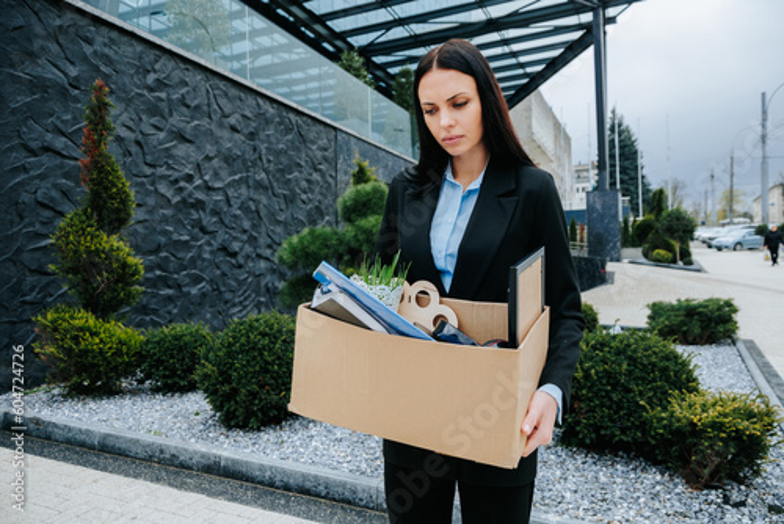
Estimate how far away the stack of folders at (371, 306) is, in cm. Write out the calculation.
Opposite edges: (321, 262), (431, 340)
Real size ≈ 25.5 cm
Size in pixels = sqrt((431 - 321)^2 + (340 - 262)^2) = 135 px
Focal length ≈ 500 px
Depth = focal length * real size / size in pixels = 500 * 25.5 / 135 = 94.4 cm
